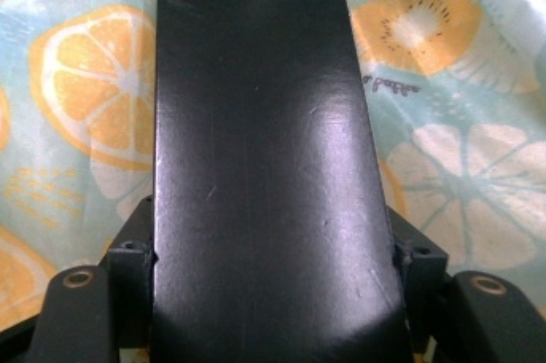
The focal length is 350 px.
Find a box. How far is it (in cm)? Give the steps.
Pixel: (263, 160)
Endpoints: (155, 191), (381, 191)
Apparent span = 381 - 155 = 226 px
Physical span ≈ 5.2 cm
Depth = focal length * physical span / apparent span = 350 * 5.2 / 226 = 8.1 cm
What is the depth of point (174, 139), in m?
0.083
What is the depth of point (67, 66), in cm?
14.3
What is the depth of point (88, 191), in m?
0.130
